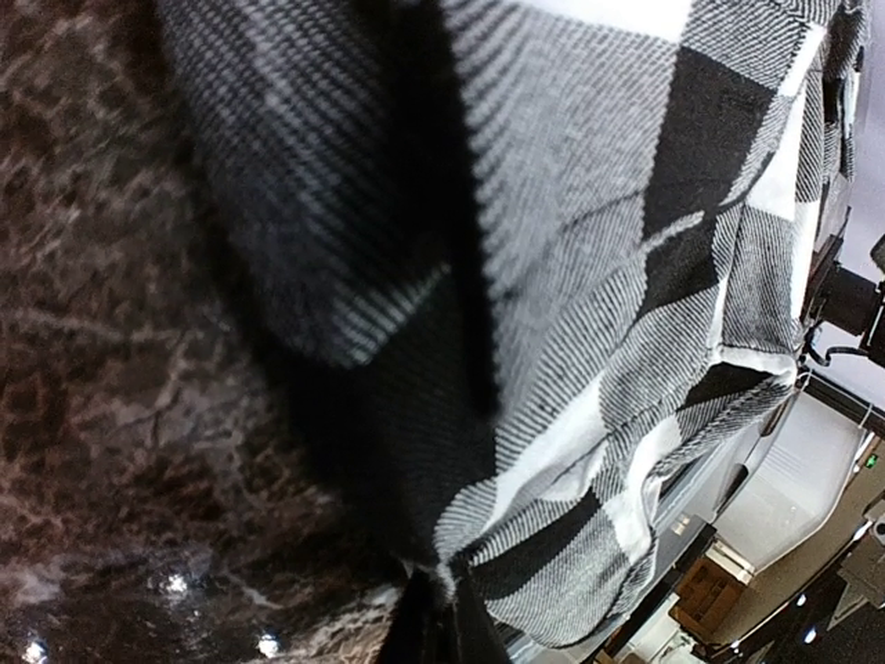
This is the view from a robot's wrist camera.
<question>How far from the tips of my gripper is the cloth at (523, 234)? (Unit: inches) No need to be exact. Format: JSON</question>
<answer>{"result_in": 3}</answer>
